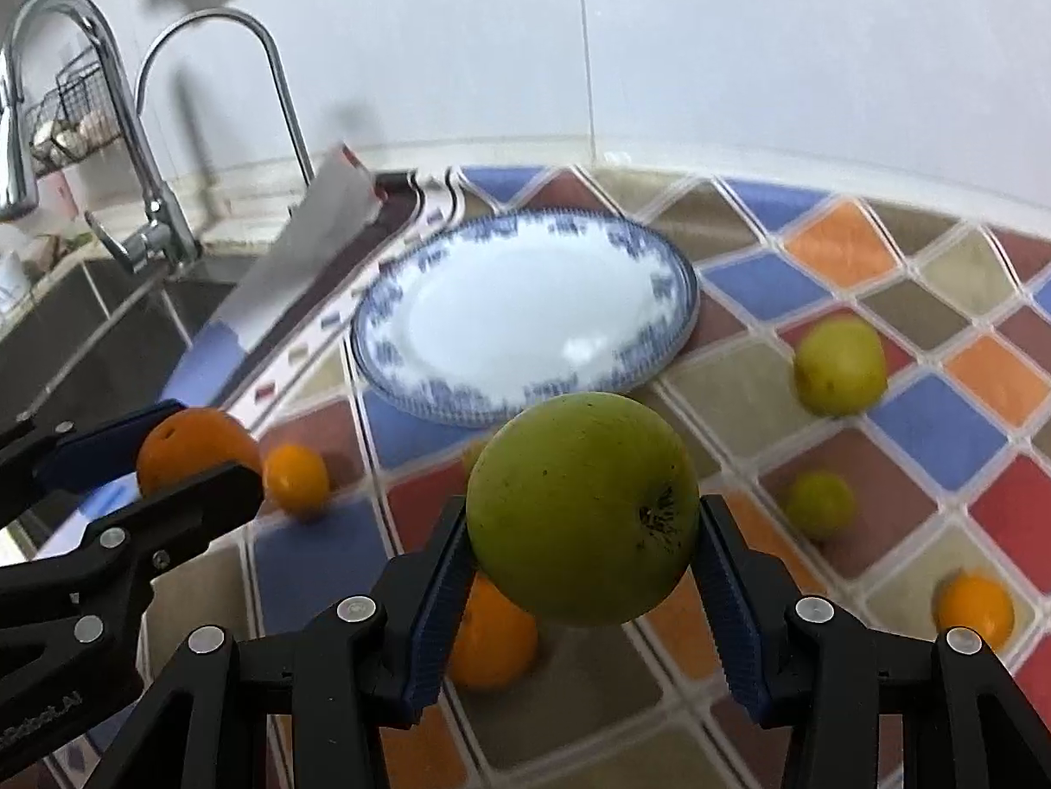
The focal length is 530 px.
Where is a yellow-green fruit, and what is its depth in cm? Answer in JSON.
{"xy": [583, 492], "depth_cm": 9.0}
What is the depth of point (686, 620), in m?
0.185
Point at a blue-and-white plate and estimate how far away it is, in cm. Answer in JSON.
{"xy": [506, 312], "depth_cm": 33.4}
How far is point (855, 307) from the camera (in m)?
0.320
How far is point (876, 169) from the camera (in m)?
0.353
